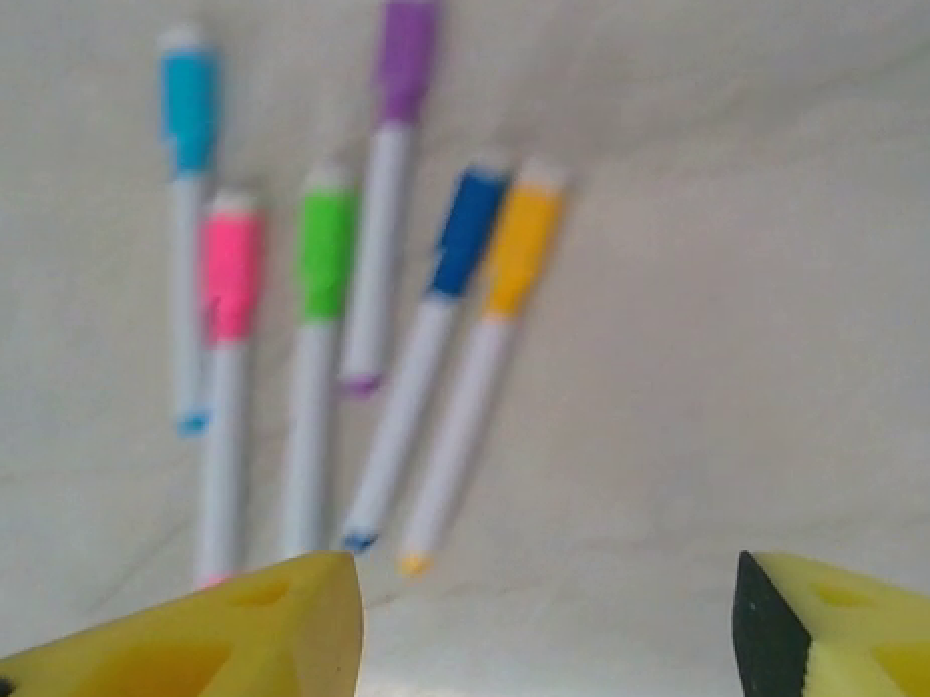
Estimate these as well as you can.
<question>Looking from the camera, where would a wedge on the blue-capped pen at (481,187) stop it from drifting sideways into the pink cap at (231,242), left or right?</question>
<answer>Left.</answer>
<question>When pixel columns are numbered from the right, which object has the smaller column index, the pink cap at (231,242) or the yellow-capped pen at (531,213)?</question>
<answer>The yellow-capped pen.</answer>
